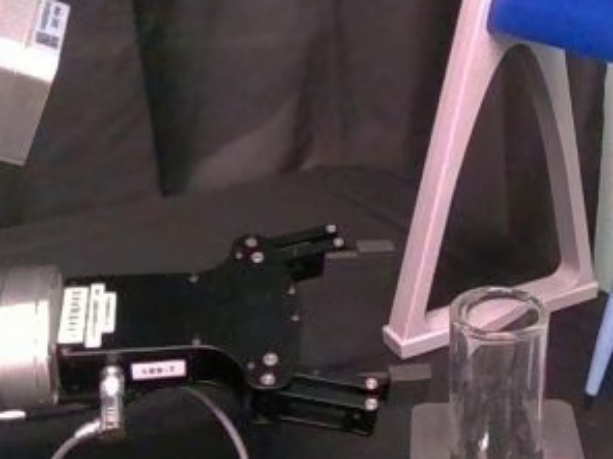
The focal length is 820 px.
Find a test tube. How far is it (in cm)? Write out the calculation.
Pixel: (498, 323)
Endpoints: (452, 440), (541, 440)
Size in the image = 541 - 452 = 89 px
Real size ~ 1.5 cm
Distance from the camera = focal length * real size / size in the image = 820 * 1.5 / 89 = 13.8 cm
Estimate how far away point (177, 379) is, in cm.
33.2
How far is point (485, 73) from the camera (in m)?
0.503
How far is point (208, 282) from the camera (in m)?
0.354
